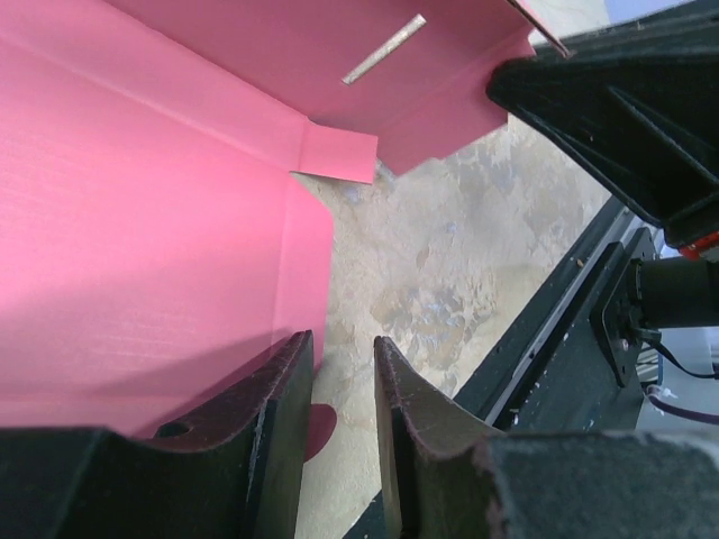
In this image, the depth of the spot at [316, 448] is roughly 15 centimeters.
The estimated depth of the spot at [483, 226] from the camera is 25 centimeters.
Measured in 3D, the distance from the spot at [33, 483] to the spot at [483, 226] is 24 centimeters.
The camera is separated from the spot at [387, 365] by 11 centimeters.
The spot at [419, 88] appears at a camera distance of 15 centimeters.
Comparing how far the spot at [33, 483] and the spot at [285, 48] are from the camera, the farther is the spot at [285, 48].
